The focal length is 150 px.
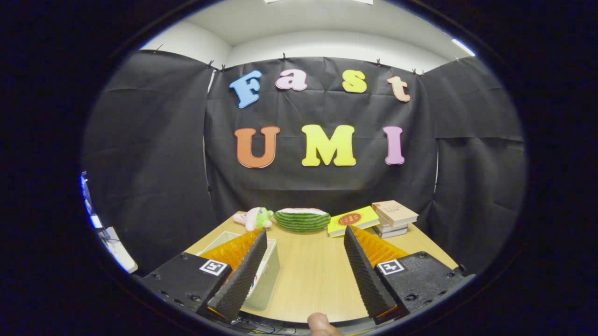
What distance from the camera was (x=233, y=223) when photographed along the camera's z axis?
78.5 centimetres

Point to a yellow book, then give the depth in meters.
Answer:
[352,220], 0.742 meters

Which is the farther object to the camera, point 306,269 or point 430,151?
point 430,151

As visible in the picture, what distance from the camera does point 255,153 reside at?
1005 mm

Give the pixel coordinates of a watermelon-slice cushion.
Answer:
(302,219)

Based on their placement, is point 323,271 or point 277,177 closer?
point 323,271

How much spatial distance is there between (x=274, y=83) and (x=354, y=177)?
101.2cm

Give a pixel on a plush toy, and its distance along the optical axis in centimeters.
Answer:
(254, 217), 73.1 centimeters

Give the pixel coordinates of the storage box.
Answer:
(266, 284)

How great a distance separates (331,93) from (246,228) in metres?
1.157

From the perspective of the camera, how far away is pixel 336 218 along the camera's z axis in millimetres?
836

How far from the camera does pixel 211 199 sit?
40.90 inches

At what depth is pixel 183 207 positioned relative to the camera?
2.552 feet

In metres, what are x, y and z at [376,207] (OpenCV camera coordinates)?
(0.441, 0.263, 0.801)

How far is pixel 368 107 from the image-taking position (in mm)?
958

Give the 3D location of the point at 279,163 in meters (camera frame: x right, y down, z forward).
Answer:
(-0.162, -0.051, 1.002)

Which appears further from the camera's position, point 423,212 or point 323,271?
point 423,212

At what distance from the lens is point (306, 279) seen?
1.266ft

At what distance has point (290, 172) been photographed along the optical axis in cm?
100.2

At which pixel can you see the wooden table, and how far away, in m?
(313, 280), 0.379 m

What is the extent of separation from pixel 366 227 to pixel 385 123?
2.776ft

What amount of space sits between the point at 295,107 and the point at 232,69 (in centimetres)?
82.3
